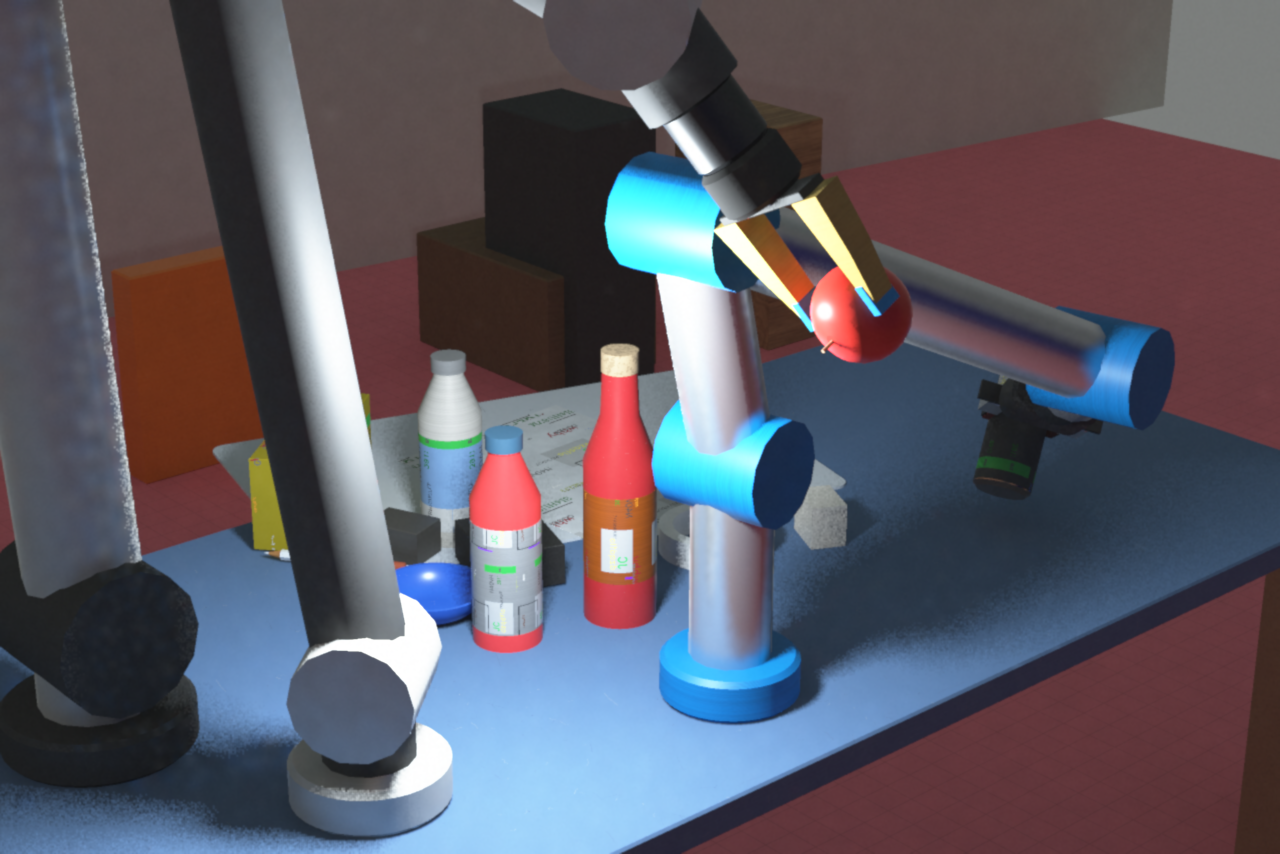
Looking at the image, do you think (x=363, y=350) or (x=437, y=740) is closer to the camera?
(x=437, y=740)

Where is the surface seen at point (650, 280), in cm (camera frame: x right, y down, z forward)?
(2.2, -31.3, 492.2)

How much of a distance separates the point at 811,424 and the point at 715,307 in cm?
72.0

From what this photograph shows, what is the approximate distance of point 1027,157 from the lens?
6719mm

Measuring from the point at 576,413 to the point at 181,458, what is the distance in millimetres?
2296

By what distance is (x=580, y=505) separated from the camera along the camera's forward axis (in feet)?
6.912

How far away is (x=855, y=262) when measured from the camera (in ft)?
4.610

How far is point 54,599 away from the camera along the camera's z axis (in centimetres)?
161.1

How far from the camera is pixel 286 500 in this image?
5.002 ft

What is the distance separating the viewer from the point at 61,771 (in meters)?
1.634

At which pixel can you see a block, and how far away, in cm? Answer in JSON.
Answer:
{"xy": [412, 535], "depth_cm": 197.2}

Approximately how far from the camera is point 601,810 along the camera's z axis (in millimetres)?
1616

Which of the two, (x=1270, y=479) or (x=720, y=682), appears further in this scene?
(x=1270, y=479)

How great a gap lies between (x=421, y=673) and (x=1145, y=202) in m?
5.007

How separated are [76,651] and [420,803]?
0.858 feet

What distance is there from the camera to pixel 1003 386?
1996 millimetres

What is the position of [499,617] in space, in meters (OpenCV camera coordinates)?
(-0.112, 0.151, 1.828)

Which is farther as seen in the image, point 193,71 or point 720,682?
point 720,682
